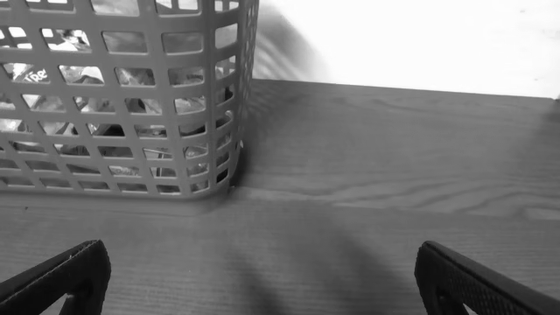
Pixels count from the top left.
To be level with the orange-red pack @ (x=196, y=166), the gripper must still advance 15 cm.
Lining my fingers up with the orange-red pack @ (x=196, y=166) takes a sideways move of 7 cm to the left.
